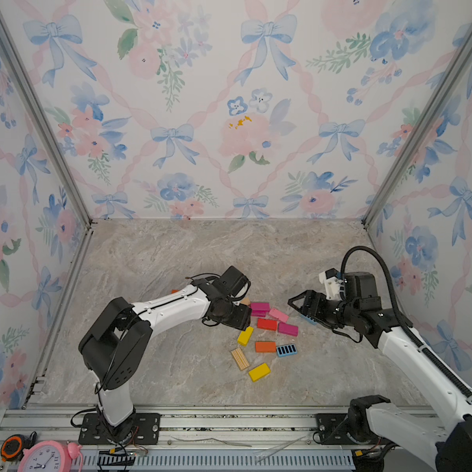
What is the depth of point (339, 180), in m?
1.13
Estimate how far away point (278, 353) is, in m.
0.88
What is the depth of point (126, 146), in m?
1.02
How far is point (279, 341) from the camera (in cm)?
91.1
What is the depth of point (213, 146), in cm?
102.3
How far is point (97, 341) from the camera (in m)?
0.50
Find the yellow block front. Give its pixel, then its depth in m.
(263, 370), 0.852 m
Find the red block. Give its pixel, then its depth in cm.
(264, 323), 94.6 cm
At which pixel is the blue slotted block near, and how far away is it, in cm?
(290, 349), 88.2 cm
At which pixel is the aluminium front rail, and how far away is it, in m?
(283, 433), 0.768 m
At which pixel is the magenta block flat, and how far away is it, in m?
(284, 327), 0.935 m
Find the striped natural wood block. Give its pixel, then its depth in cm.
(241, 360), 86.1 cm
